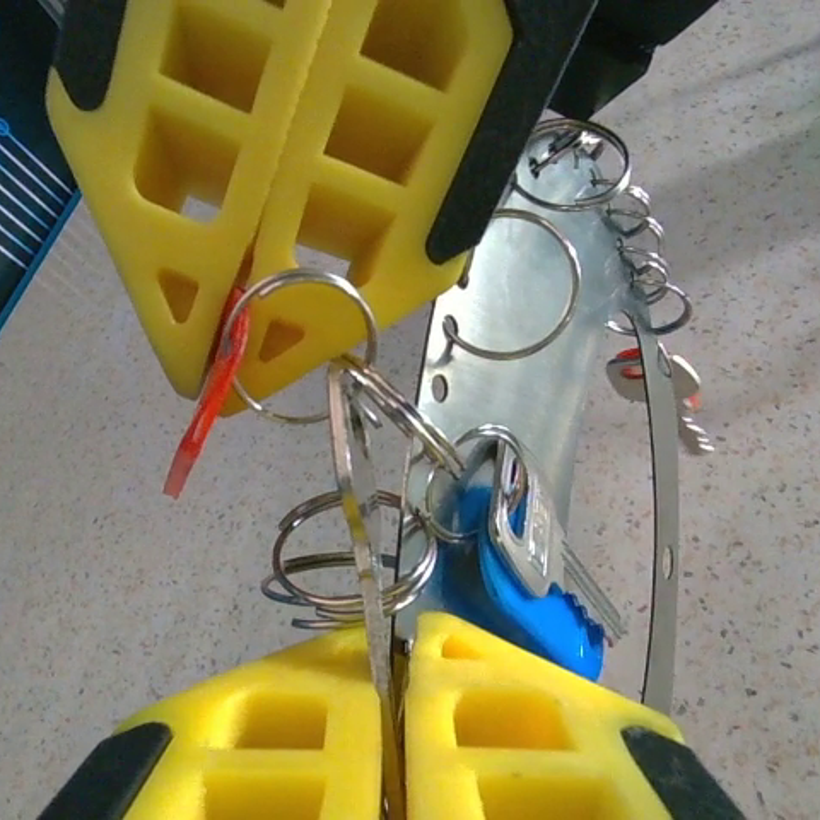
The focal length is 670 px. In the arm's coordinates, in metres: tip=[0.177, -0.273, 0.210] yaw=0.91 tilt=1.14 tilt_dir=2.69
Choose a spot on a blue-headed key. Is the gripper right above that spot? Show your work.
Blue-headed key: pixel (530, 624)
Going straight down, the gripper lands at: (619, 794)
Gap right in the picture ~ 0.017 m, after correcting for the viewing angle (in raw pixels, the point is left of the landing spot)
Gap up in the picture ~ 0.006 m
Picture right, in the arm's axes = (cos(yaw), sin(yaw)) = (cos(0.91), sin(0.91)) = (0.614, 0.790)
Picture up, in the arm's axes = (-sin(yaw), cos(yaw)) = (-0.790, 0.614)
Move = gap right * picture right + gap up * picture up = 0.017 * (0.614, 0.790) + 0.006 * (-0.790, 0.614) = (0.006, 0.017) m
Goal = tip + move = (0.177, -0.273) + (0.006, 0.017) = (0.183, -0.256) m
Length of the move = sqrt(0.006**2 + 0.017**2) = 0.018 m
Lined up (within 0.02 m)? 0.018 < 0.02, so yes
